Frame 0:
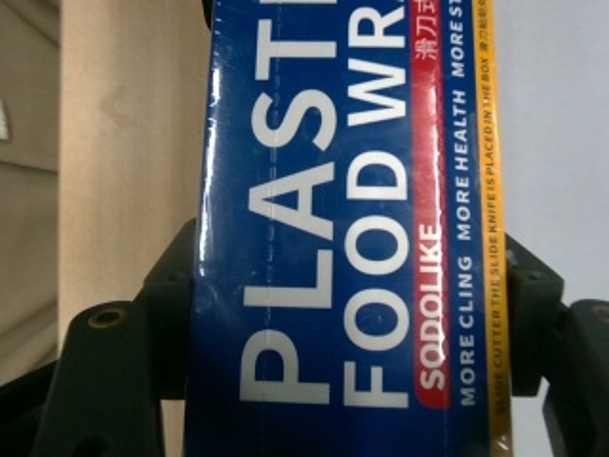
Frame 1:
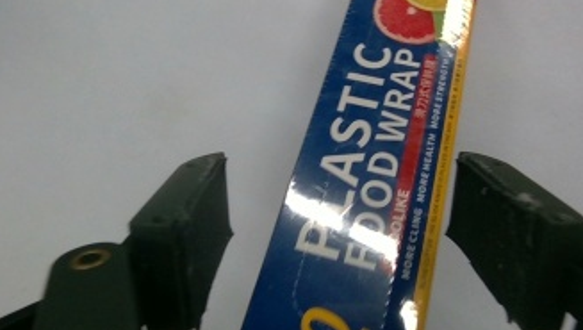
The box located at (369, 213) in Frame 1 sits 12.2 centimeters from the camera.
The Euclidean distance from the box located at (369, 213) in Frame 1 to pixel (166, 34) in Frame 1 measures 17.3 centimeters.
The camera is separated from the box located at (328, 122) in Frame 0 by 7.5 centimeters.
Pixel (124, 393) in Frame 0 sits 5.4 centimeters from the camera.
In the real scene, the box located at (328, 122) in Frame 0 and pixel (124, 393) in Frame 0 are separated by 5.4 centimeters, point to point.
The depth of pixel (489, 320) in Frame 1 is 15.1 centimeters.
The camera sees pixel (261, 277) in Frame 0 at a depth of 7.2 centimeters.
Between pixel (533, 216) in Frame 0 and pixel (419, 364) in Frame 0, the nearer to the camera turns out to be pixel (419, 364) in Frame 0.
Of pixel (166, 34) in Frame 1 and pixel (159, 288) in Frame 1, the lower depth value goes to pixel (159, 288) in Frame 1.
